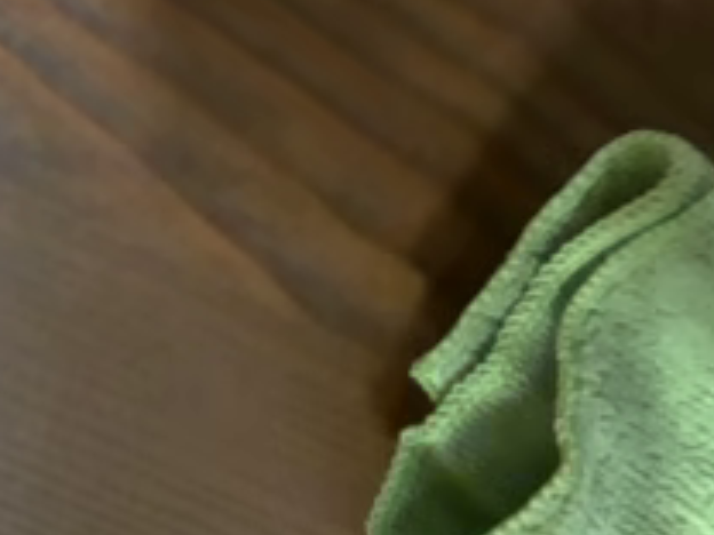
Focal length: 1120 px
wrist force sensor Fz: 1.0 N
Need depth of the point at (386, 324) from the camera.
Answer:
0.240 m
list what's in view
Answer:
A folded green cloth on a brown wood-grain surface.
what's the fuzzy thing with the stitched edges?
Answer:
a green cloth
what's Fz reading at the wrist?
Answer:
The wrist force sensor reads 1.0 N on Fz.
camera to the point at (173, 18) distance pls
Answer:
0.208 m
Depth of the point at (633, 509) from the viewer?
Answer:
0.224 m
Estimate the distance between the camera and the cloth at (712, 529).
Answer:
0.232 m
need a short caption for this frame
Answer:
Crumpled green cloth on wood
